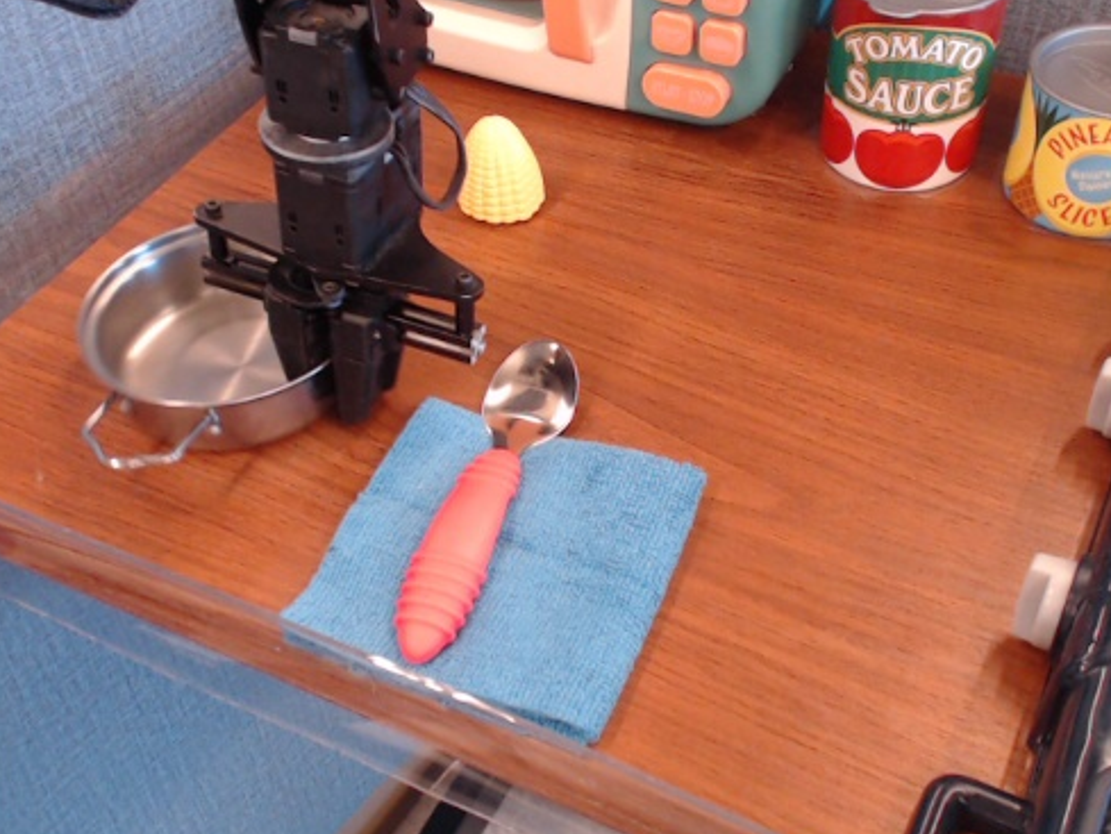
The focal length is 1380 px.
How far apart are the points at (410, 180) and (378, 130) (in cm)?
4.0
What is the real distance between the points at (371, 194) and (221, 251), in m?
0.07
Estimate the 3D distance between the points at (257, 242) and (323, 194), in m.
0.04
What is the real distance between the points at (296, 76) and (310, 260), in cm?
6.4
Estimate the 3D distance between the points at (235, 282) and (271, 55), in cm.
9.8
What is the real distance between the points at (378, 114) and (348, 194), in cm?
2.6
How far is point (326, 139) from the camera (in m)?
0.41
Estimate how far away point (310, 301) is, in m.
0.46
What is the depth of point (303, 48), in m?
0.39
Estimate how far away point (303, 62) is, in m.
0.40
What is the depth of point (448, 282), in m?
0.44
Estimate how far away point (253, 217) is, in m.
0.46
